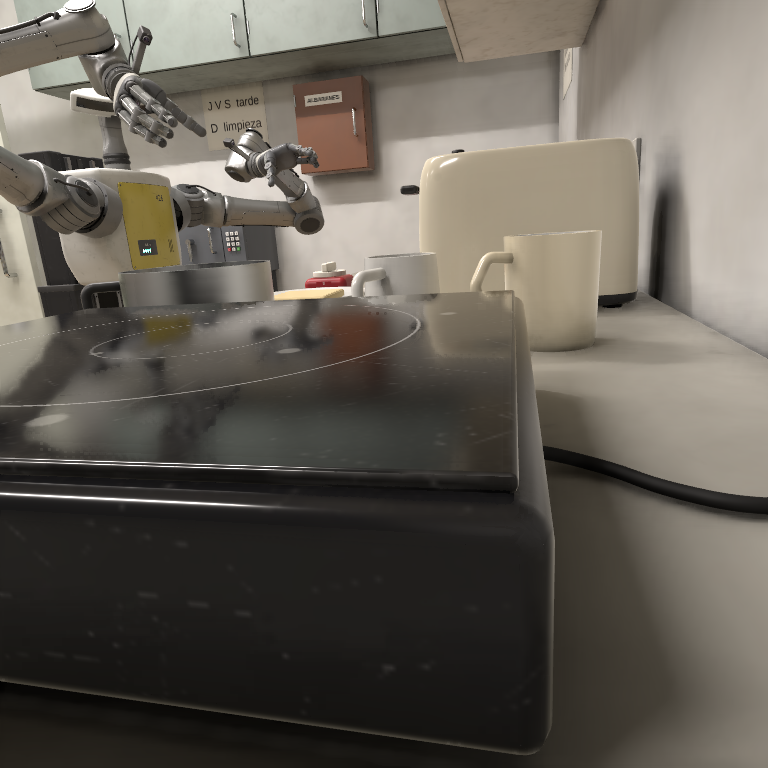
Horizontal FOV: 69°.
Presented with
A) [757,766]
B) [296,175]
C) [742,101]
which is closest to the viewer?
[757,766]

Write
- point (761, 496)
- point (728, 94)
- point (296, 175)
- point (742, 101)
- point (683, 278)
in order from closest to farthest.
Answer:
point (761, 496) < point (742, 101) < point (728, 94) < point (683, 278) < point (296, 175)

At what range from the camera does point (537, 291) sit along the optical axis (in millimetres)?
452

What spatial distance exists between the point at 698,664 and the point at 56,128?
3.34m

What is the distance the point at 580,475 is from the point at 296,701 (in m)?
0.17

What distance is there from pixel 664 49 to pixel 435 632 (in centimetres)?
80.8

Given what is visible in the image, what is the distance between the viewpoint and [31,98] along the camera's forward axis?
2693mm

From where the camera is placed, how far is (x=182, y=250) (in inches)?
93.61

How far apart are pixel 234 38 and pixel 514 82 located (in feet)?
3.59

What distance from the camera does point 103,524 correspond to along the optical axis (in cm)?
10.9

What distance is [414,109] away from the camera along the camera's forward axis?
2.33 m

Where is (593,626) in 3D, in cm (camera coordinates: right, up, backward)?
(5.6, -6.5, -15.0)

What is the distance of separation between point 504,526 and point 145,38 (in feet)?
3.73

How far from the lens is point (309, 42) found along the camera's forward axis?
6.716 ft

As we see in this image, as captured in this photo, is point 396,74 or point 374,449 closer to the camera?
point 374,449

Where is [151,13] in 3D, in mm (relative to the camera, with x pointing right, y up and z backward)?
(-898, 1431, -2142)

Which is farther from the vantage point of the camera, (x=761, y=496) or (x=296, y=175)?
(x=296, y=175)

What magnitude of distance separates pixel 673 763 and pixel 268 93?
2757 mm

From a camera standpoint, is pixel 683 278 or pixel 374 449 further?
pixel 683 278

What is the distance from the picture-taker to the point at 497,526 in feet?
0.30

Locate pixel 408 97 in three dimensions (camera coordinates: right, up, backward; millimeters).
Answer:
(103, 1200, -2324)

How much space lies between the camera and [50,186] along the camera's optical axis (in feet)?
3.79

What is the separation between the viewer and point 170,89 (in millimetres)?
2467
